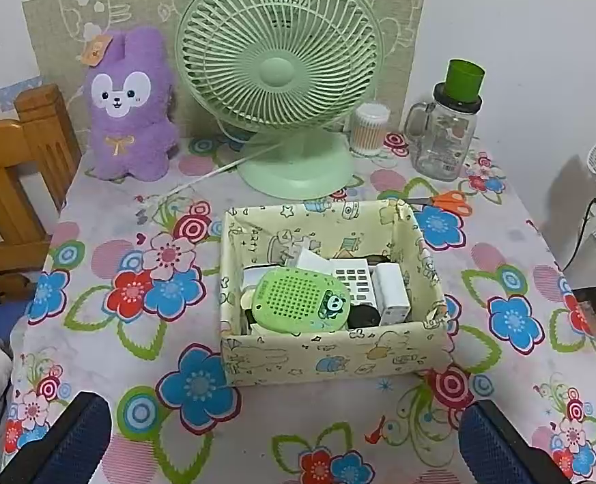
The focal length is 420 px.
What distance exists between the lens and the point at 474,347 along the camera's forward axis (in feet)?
1.428

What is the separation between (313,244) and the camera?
1.514 feet

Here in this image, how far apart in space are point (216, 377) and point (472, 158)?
56.4cm

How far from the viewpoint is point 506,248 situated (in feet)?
1.786

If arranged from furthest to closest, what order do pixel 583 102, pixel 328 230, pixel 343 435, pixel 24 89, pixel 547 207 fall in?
pixel 547 207 → pixel 583 102 → pixel 24 89 → pixel 328 230 → pixel 343 435

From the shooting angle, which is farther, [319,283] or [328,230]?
[328,230]

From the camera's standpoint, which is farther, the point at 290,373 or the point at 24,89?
the point at 24,89

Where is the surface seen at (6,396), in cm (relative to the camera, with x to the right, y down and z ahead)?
(-48.1, 24.6, 53.5)

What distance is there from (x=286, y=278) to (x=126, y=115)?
331 mm

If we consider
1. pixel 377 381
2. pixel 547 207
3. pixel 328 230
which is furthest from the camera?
pixel 547 207

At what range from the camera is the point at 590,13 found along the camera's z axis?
0.556 metres

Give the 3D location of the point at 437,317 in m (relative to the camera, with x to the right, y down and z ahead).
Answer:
(0.125, 0.066, 0.356)

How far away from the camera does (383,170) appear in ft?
2.099

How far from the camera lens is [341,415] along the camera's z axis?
0.380 metres

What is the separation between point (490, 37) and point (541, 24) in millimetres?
114

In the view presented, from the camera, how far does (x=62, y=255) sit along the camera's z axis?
496mm

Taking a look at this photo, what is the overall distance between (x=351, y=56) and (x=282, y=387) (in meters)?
0.338

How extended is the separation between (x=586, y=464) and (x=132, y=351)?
52.1cm

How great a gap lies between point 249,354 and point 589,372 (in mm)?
418

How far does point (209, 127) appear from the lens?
677 millimetres

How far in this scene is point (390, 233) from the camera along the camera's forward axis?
462 mm

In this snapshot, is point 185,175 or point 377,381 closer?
point 377,381

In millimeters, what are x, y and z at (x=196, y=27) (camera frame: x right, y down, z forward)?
(-101, -220, 379)
